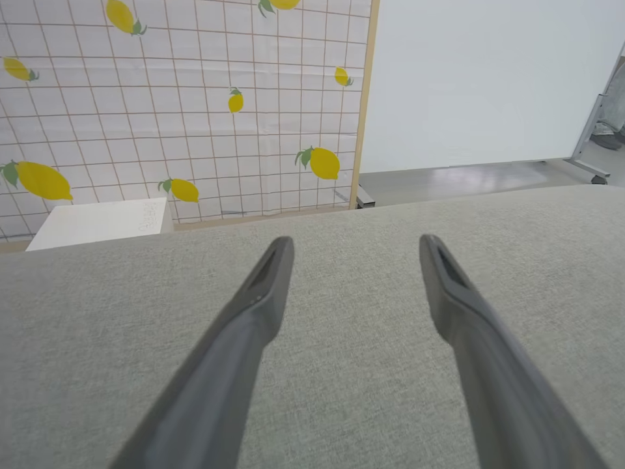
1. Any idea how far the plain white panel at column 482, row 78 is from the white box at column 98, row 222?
About 112.6 cm.
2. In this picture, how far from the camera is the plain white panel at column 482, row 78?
About 95.7 cm.
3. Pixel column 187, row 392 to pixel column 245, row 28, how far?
About 69.0 cm.
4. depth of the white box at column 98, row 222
About 65.8 cm.
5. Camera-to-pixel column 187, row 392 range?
About 6.0 cm.
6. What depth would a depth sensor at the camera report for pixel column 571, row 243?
About 27.0 cm.
